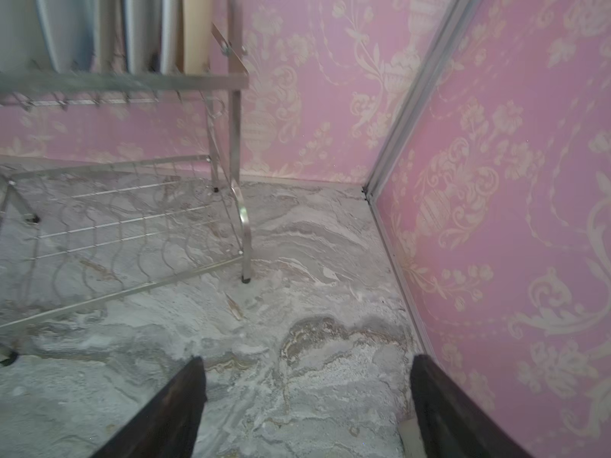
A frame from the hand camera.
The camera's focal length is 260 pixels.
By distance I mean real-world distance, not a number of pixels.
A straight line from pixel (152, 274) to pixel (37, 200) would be 27.1 cm long.
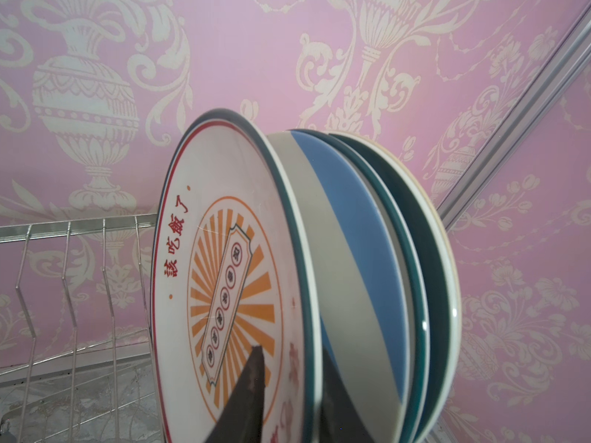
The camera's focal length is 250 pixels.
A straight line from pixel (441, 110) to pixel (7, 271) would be 61.5 cm long.
